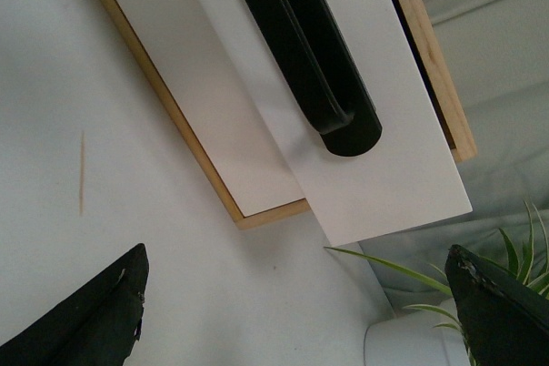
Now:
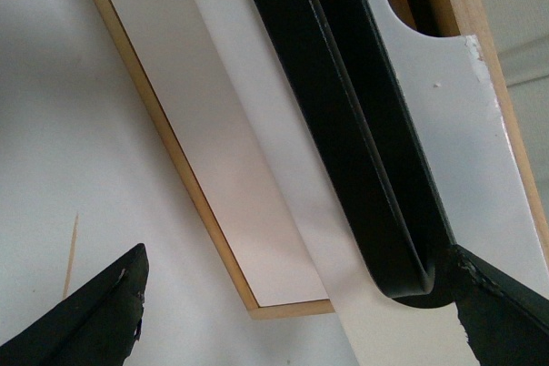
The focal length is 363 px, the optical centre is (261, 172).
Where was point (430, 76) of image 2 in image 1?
out of view
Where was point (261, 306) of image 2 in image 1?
[245, 216]
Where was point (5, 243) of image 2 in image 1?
[30, 148]
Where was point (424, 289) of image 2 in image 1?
[343, 121]
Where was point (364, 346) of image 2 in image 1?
[317, 199]
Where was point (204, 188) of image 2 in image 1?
[188, 115]
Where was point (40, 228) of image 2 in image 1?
[55, 139]
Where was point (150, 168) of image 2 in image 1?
[139, 100]
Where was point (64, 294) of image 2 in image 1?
[80, 192]
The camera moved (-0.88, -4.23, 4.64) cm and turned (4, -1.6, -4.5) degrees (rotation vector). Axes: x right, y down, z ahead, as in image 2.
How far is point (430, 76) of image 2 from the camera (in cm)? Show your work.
Same point in image 1: out of view, so can't triangulate
Depth: about 10.9 cm
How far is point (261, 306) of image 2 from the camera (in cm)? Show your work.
Same point in image 1: (245, 216)
Lens distortion: small
With the camera's turn undone = (245, 216) rotated by (-4, 1.6, 4.5) degrees = (251, 241)
Parallax in y = 241 - 306 = -65 px
Pixels from centre = 241 - 172 = 69 px
Depth = (focal length * move down - pixels from centre * move ahead) / parallax = (363 * (-4.23) - 69 * 4.64) / (-65) = (-1535.49 - 320.16) / (-65) = -1855.65 / (-65) = 28.5 cm
